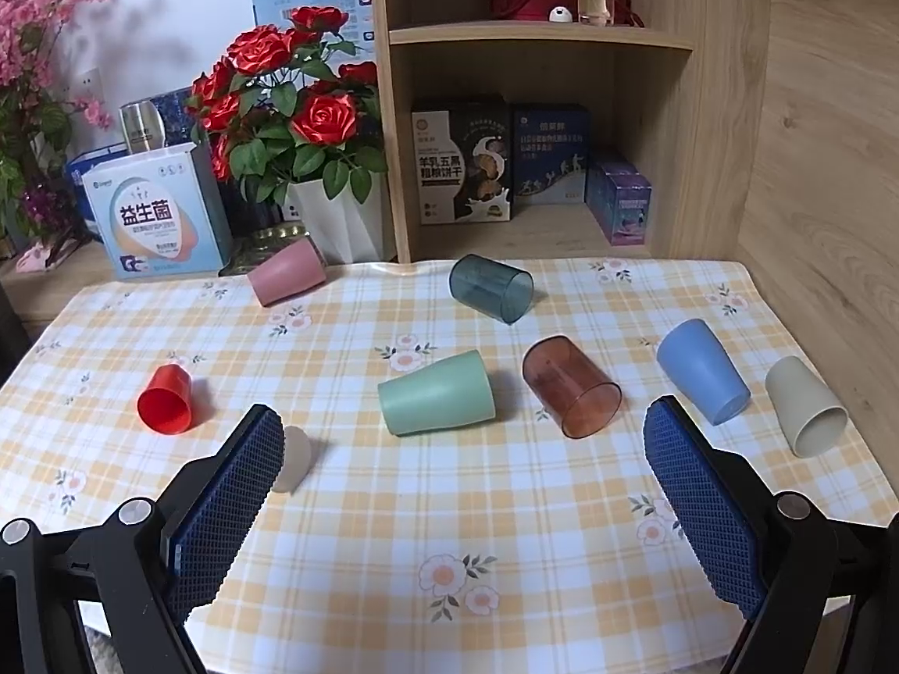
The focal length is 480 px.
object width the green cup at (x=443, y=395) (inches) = 2.5
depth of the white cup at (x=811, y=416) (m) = 0.363
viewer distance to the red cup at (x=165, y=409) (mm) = 475
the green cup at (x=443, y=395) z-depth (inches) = 17.4
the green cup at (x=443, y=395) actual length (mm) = 104
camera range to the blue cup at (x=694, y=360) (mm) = 462
